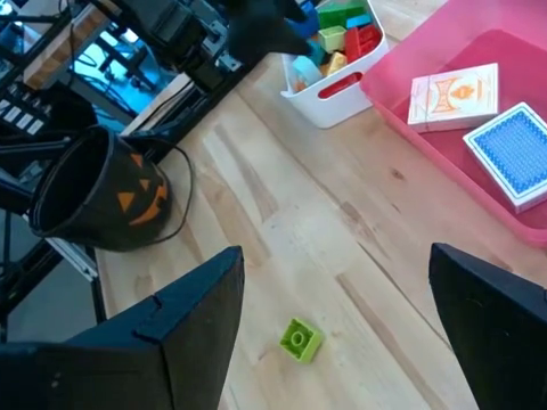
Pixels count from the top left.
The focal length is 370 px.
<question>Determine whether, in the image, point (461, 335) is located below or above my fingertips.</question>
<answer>below</answer>
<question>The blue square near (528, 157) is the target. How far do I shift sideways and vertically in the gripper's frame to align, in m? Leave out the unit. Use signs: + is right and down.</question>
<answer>[0.187, 0.024]</answer>
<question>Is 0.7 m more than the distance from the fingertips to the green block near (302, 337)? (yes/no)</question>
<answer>yes</answer>
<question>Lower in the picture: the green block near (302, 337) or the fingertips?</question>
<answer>the green block near (302, 337)</answer>
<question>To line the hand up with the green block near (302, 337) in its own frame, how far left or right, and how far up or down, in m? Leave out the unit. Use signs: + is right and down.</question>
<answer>[-0.018, 0.202]</answer>
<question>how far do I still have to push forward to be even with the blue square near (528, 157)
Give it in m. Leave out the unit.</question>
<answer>0.231</answer>
